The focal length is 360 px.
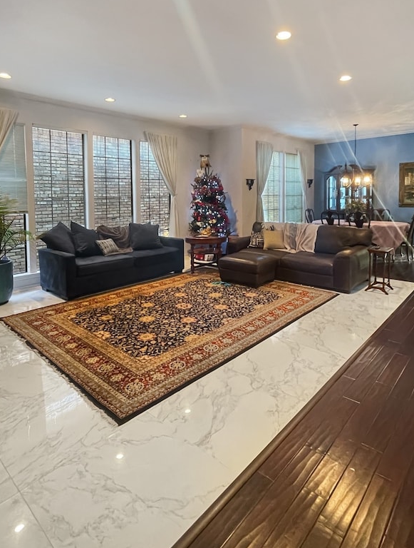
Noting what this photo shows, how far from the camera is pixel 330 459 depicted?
1.95 meters

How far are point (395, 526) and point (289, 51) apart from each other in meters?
3.97

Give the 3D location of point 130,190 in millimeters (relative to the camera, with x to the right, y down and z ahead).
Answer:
(-1474, -1597, 6814)

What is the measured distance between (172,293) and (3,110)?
348 centimetres

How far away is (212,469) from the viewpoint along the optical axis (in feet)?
6.25

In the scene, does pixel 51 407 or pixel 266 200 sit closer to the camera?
pixel 51 407

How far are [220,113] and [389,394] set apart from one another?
5.43 metres

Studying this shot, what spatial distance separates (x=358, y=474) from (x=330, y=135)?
8.78 meters

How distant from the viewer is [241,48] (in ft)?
11.6

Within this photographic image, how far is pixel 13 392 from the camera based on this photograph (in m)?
2.63

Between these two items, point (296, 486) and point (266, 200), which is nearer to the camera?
point (296, 486)

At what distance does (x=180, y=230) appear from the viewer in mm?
7729

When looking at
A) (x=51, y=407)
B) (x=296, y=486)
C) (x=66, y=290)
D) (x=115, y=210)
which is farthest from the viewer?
(x=115, y=210)

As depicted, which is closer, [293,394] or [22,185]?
[293,394]

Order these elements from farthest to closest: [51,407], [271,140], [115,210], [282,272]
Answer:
[271,140], [115,210], [282,272], [51,407]

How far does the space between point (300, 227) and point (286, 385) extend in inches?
154

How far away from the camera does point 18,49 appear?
360 centimetres

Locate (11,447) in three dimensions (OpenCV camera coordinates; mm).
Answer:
(-1120, 990, 2086)

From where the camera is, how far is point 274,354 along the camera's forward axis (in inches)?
124

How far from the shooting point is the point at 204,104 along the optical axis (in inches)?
224

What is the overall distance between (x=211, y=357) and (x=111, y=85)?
3840 mm

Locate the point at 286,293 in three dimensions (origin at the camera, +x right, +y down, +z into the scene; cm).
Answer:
(111, 27, 496)

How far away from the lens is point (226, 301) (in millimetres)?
4619
